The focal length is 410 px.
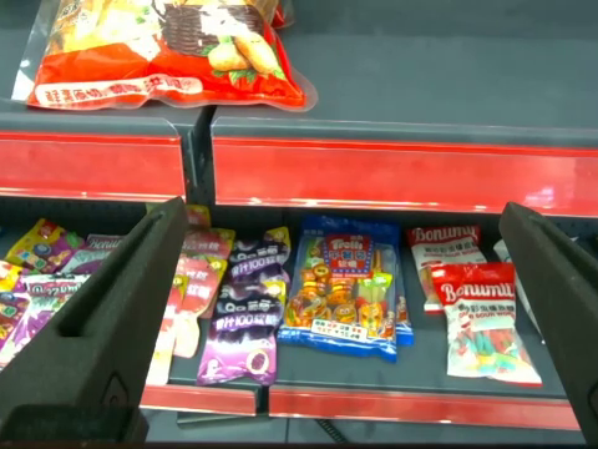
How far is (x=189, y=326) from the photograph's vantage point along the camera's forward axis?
1.550 feet

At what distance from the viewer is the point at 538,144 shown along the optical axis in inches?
9.10

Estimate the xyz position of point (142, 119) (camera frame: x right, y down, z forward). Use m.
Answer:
(-0.095, -0.064, 0.251)

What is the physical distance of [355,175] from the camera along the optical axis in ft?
0.799

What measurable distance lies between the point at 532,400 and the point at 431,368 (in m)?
0.104

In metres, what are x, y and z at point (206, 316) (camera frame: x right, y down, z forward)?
(-0.110, 0.109, 0.486)

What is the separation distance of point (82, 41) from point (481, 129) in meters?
0.250

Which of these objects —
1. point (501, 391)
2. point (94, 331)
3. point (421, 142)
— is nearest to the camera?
point (94, 331)

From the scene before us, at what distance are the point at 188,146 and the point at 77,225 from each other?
0.429 metres

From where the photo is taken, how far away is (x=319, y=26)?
1.115 ft

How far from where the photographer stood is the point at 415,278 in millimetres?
516

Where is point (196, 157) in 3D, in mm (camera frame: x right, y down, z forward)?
(-62, -40, 250)

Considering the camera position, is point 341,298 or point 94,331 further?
point 341,298

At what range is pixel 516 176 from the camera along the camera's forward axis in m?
0.236

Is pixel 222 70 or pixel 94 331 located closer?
pixel 94 331

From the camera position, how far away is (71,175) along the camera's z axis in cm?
26.0

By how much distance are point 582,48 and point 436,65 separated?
0.124 metres

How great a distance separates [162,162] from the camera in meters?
0.252

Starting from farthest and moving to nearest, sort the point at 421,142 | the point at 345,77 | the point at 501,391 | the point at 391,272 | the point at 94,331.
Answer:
the point at 391,272
the point at 501,391
the point at 345,77
the point at 421,142
the point at 94,331

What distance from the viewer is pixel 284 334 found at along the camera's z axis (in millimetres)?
459

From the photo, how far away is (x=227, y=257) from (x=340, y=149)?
1.068 ft
